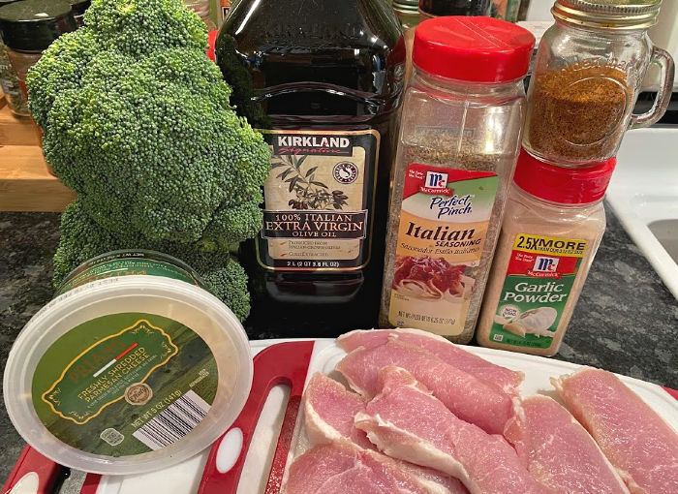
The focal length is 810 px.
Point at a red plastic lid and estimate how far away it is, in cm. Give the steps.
Position in the image: (473, 48)
Edge pixels: (415, 45), (531, 53)
Size in the image = sqrt((531 - 415)**2 + (53 - 45)**2) = 116 px
Physical size ~ 5.9 cm
Depth = focal length * physical size / size in the image = 810 * 5.9 / 116 = 41.2 cm
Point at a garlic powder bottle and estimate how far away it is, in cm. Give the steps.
Position in the image: (542, 255)
Edge pixels: (511, 350), (571, 169)
Size in the image = sqrt((571 - 511)**2 + (350 - 169)**2) = 191 px
Physical size ~ 11.1 cm
Depth = focal length * physical size / size in the image = 810 * 11.1 / 191 = 47.1 cm
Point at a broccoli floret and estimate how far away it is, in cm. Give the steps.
Position in the image: (106, 240)
Edge pixels: (61, 232), (245, 283)
Size in the image = sqrt((245 - 61)**2 + (283 - 232)**2) = 191 px
Physical size ~ 11.2 cm
Depth = focal length * physical size / size in the image = 810 * 11.2 / 191 = 47.5 cm
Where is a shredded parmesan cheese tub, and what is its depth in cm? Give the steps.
Position in the image: (128, 367)
Edge pixels: (8, 412), (240, 324)
Size in the image = sqrt((240 - 8)**2 + (412 - 324)**2) = 248 px
Physical size ~ 13.1 cm
Depth = focal length * physical size / size in the image = 810 * 13.1 / 248 = 42.8 cm
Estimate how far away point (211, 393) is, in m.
0.445
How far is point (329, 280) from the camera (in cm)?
51.7
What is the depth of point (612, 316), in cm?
55.5
